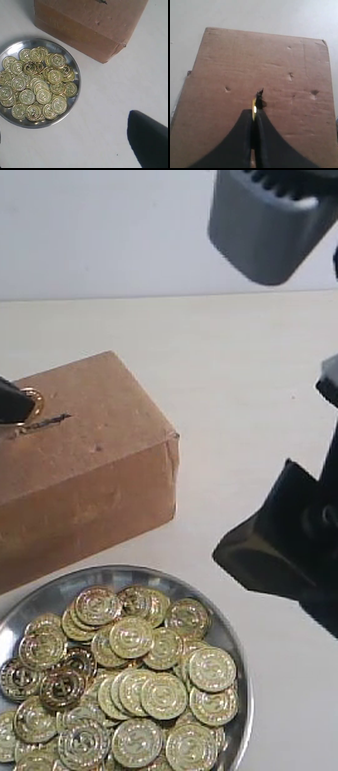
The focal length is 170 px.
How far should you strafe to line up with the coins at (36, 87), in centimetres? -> 5 cm to the left
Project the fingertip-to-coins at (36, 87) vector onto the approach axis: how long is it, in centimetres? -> 25 cm
